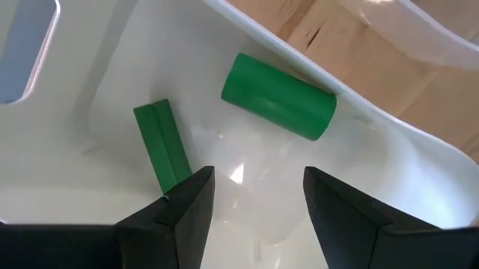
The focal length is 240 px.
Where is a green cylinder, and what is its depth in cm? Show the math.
Pixel: (265, 90)
Opposite edges: (229, 74), (329, 121)
Apparent size = √((329 - 229)² + (121 - 74)²) = 110 px
True size ≈ 6.1 cm
Depth = focal length × true size / apparent size = 240 × 6.1 / 110 = 13.3 cm
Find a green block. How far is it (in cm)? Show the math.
Pixel: (153, 115)
Opposite edges: (147, 151), (180, 140)
Apparent size = √((180 - 147)² + (151 - 140)²) = 35 px
True size ≈ 2.3 cm
Depth = focal length × true size / apparent size = 240 × 2.3 / 35 = 15.8 cm
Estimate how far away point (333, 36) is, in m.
0.150
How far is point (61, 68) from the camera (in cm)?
13.6
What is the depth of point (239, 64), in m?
0.132
